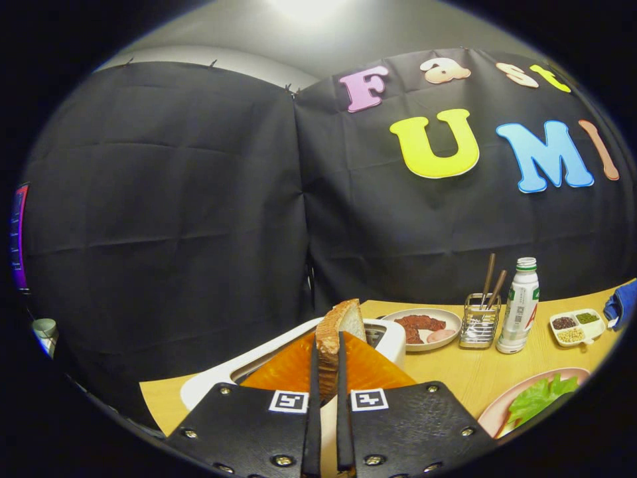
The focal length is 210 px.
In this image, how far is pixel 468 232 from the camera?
0.53 m

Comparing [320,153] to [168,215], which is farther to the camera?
[320,153]

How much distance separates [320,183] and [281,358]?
83.1cm

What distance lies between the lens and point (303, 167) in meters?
0.91

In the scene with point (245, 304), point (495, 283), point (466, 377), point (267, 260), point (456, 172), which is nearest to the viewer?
point (466, 377)

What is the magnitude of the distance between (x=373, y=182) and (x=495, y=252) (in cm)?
49.4

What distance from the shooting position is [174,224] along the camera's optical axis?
0.53 meters

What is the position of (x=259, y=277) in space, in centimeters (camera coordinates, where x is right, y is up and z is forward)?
(-20.2, -14.8, 70.3)

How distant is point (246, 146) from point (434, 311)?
0.88 meters

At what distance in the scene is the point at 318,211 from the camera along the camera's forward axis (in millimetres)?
875

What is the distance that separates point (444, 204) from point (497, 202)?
184 mm

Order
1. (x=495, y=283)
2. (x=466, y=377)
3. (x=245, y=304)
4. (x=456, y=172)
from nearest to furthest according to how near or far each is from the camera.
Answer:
(x=466, y=377), (x=495, y=283), (x=456, y=172), (x=245, y=304)

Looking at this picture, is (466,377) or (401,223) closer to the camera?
(466,377)

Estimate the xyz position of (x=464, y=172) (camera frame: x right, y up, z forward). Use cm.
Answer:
(45.2, 24.6, 52.3)

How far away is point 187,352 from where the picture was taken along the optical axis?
1.581 feet

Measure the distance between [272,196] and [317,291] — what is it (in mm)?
488

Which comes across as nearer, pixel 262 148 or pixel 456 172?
pixel 456 172

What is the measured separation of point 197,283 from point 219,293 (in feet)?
0.27

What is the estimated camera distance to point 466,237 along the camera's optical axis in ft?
1.74

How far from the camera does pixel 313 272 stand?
906 millimetres

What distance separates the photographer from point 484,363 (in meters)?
0.21

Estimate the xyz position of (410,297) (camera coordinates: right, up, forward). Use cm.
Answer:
(30.7, -22.4, 64.7)

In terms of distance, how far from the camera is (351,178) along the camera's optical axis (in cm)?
77.7
